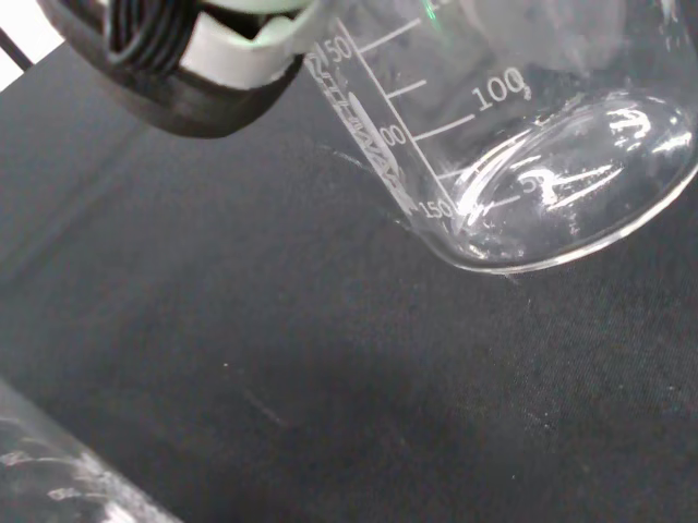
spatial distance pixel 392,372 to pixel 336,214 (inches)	3.4
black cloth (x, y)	327,360
